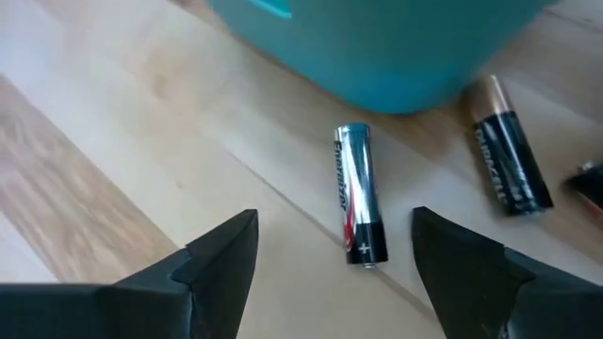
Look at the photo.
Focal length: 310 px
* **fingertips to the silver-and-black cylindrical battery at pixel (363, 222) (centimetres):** 1.4
